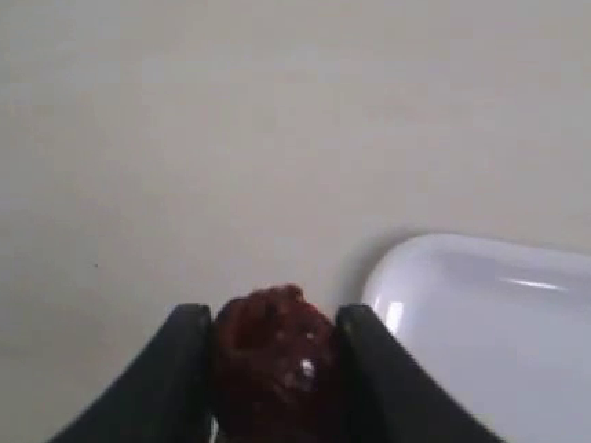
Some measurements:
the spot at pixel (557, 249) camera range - 0.23 metres.
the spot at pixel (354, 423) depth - 0.10 metres.
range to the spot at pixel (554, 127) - 0.24 metres.
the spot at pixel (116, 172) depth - 0.38 metres.
